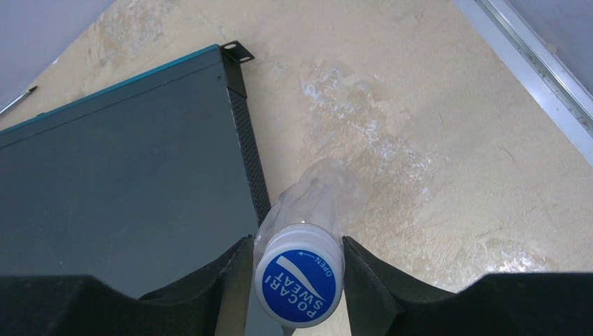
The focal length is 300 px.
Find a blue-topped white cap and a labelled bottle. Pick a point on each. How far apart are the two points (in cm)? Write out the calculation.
Blue-topped white cap: pixel (299, 271), depth ≈ 11.1 cm
Labelled bottle: pixel (297, 248), depth ≈ 11.1 cm
Difference across the image ≈ 0.9 cm
Depth difference = 11.1 - 11.1 = 0.0 cm
Straight-line distance = sqrt(difference across the image^2 + depth difference^2) = sqrt(0.9^2 + 0.0^2) = 0.9 cm
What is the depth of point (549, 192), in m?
0.256
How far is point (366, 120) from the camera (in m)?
0.297
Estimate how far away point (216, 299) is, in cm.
8.5
